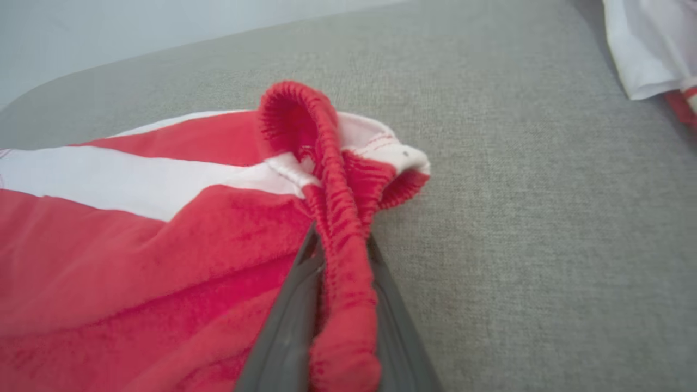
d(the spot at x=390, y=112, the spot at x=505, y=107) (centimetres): 5.5
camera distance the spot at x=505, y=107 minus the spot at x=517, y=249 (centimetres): 3.3
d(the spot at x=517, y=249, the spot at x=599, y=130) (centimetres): 7.2
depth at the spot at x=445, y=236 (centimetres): 10.1
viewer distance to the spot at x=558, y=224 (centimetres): 9.7
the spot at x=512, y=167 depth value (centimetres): 11.1
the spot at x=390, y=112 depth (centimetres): 13.7
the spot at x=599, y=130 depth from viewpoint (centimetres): 11.4
